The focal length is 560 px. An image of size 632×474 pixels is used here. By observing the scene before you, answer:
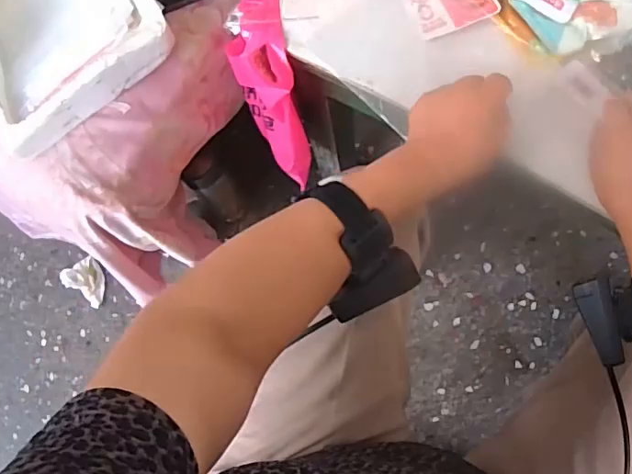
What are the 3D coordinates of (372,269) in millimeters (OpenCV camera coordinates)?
(40, 23, 394)

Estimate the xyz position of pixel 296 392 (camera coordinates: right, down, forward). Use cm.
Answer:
(-1.9, 12.3, 43.9)

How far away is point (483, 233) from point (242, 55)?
1.803ft

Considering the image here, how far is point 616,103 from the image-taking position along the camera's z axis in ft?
1.313

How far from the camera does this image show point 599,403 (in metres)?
0.422

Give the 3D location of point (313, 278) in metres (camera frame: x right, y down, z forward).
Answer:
(-0.001, 0.026, 0.352)

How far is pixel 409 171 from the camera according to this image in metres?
0.386

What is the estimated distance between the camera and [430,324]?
0.878 meters

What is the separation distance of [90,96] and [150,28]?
0.091 metres

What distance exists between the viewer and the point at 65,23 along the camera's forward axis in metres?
0.560

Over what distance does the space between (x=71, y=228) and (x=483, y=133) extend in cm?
44.2

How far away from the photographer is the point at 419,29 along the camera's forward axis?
0.490m

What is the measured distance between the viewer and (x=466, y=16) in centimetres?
47.7

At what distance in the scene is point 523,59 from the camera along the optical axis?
0.449 metres

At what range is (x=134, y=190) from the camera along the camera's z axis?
585 mm
